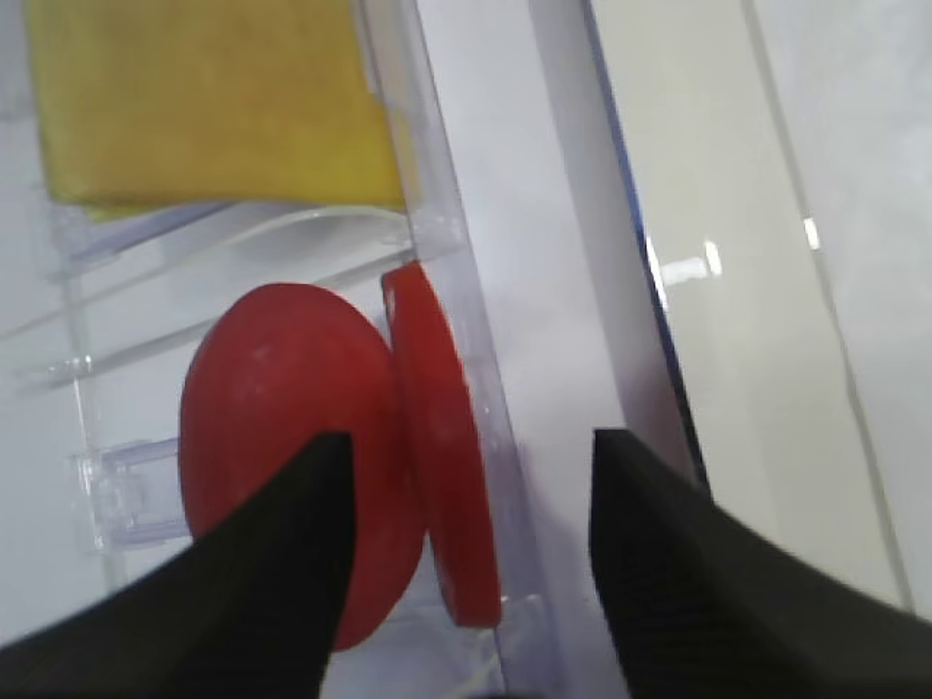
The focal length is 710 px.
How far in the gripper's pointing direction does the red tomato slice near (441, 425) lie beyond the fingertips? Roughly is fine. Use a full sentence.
To be level with the red tomato slice near (441, 425), the gripper must still advance 0.02 m.
